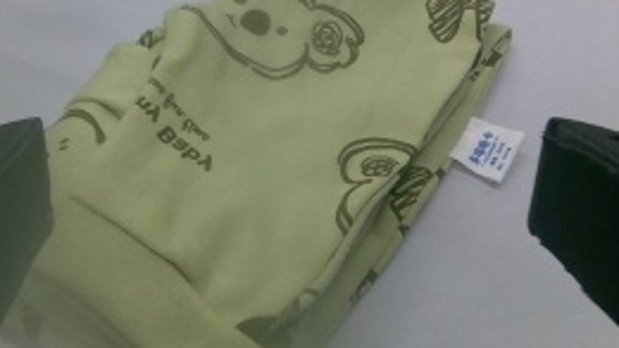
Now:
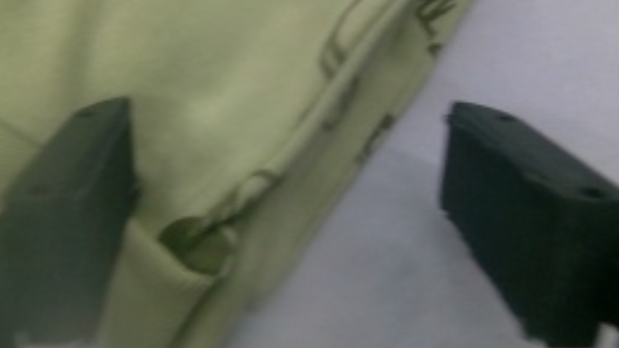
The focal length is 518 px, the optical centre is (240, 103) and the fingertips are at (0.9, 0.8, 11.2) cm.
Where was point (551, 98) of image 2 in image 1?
[485, 269]
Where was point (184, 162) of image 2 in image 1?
[254, 277]
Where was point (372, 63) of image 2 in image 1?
[365, 230]
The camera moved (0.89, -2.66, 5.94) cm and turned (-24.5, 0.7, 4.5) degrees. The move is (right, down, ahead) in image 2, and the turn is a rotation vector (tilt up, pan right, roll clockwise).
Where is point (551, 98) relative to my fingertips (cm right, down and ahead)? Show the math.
Match in image 1: (485, 269)
Lens distortion: small
Corrected for the turn = (485, 269) rotated by (24.5, -0.7, -4.5) degrees = (472, 23)
Disparity in x = 472 - 551 = -79 px
Pixels from centre = 472 - 240 = 232 px
Depth = (focal length × move right - pixels from centre × move ahead) / disparity = (518 × 0.89 - 232 × 5.94) / (-79) = (461.02 - 1378.08) / (-79) = -917.06 / (-79) = 11.6 cm
Right of the camera = (x - centre x) × depth / focal length = (551 - 240) × 11.6 / 518 = 7.0 cm
Down from the camera = (y - centre y) × depth / focal length = (98 - 103) × 11.6 / 518 = -0.1 cm
From the fingertips = (right, down, depth) - fingertips = (7.0, -0.1, 11.6) - (0.9, 0.8, 11.2) = (6.1, -0.9, 0.4) cm
If I closed now, would that point be between the fingertips? no
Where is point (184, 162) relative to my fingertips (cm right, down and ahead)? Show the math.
Match in image 1: (254, 277)
Lens distortion: small
Corrected for the turn = (254, 277) rotated by (24.5, -0.7, -4.5) degrees = (251, 48)
Disparity in y = 48 - 162 = -114 px
Pixels from centre = 48 - 103 = -55 px
Depth = (focal length × move down - pixels from centre × move ahead) / disparity = (518 × (-2.66) - (-55) × 5.94) / (-114) = (-1377.88 - (-326.7)) / (-114) = -1051.18 / (-114) = 9.2 cm
Right of the camera = (x - centre x) × depth / focal length = (184 - 240) × 9.2 / 518 = -1.0 cm
Down from the camera = (y - centre y) × depth / focal length = (162 - 103) × 9.2 / 518 = 1.0 cm
From the fingertips = (right, down, depth) - fingertips = (-1.0, 1.0, 9.2) - (0.9, 0.8, 11.2) = (-1.9, 0.2, -2.0) cm
If I closed now, would that point be between the fingertips? yes
